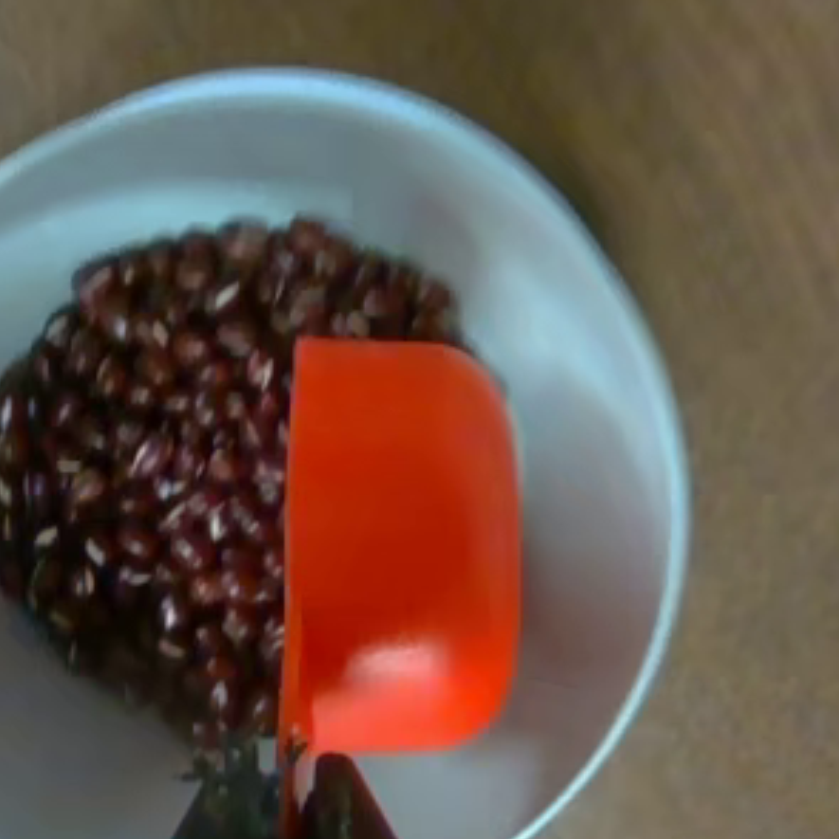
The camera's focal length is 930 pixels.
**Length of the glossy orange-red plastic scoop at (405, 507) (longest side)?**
about 4.9cm

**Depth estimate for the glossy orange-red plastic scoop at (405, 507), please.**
about 10.6cm

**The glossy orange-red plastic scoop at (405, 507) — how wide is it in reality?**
about 2.8cm

